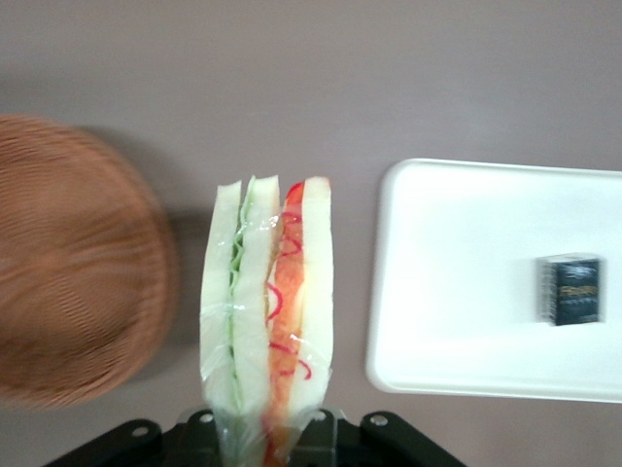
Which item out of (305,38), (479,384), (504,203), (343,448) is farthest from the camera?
(479,384)

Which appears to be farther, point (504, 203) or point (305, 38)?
point (504, 203)

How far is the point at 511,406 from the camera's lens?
0.447m

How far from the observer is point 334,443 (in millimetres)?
100

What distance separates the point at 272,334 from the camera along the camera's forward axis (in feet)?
0.408

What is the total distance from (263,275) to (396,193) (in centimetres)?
30.1

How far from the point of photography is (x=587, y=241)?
41.6 centimetres

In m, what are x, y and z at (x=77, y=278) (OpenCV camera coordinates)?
(-0.256, 0.044, 0.406)

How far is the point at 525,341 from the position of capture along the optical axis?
1.420 feet

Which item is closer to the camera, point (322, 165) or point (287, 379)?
point (287, 379)

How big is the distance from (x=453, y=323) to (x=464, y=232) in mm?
105

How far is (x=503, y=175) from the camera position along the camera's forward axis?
0.406 metres

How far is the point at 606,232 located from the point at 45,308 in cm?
62.6

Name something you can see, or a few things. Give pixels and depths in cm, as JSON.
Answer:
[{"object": "sandwich", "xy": [267, 322], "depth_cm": 12.6}, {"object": "tray", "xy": [447, 293], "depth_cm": 42.4}, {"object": "basket", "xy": [68, 282], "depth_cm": 40.6}]

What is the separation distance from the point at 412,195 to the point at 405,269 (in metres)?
0.082

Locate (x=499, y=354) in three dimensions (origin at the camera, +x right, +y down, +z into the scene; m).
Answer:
(0.215, 0.135, 0.435)

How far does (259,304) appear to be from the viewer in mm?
129

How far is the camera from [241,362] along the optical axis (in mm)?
120
